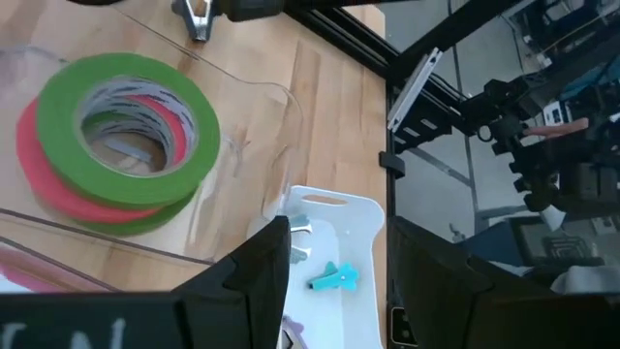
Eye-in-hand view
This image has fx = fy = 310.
[request] what's the side-to-side gap from the fingers to the green tape roll seen at 100,76
(in inches)
[reply] 6.5 inches to the left
[request] How far forward must the end effector still travel before its fingertips draw level with the green tape roll seen at 100,76? (in inches)
[reply] ~5.6 inches
[request] How much more forward travel do the fingers need to be level with the small clip seen at 334,279? (in inches)
[reply] ~7.7 inches
